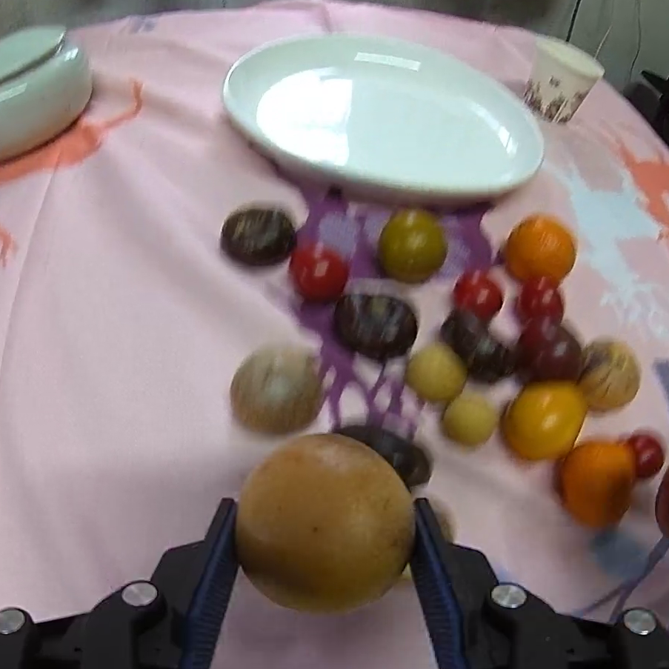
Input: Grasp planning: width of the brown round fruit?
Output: about 0.043 m
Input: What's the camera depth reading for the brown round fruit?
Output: about 0.100 m
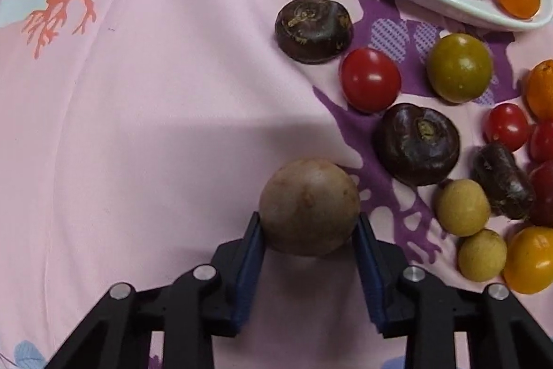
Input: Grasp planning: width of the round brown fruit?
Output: about 0.040 m
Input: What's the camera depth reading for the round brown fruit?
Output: about 0.104 m
